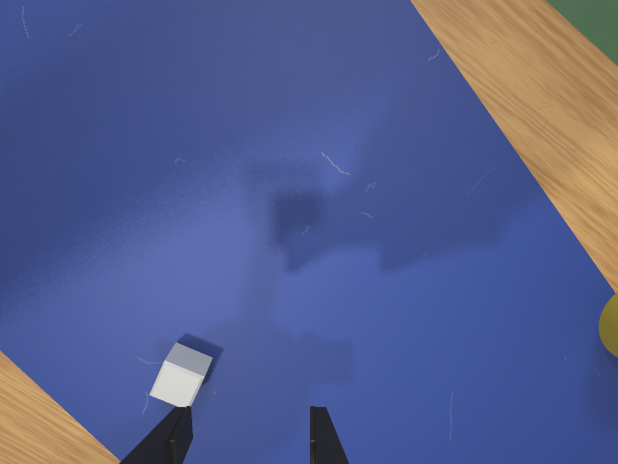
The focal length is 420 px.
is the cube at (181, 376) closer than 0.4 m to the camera yes
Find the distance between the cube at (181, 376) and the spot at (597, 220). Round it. 0.24 m
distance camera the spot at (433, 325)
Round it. 0.24 m
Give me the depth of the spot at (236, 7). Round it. 0.20 m
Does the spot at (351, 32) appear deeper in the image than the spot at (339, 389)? no
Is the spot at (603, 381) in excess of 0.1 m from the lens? yes
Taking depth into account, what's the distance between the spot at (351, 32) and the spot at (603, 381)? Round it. 0.24 m
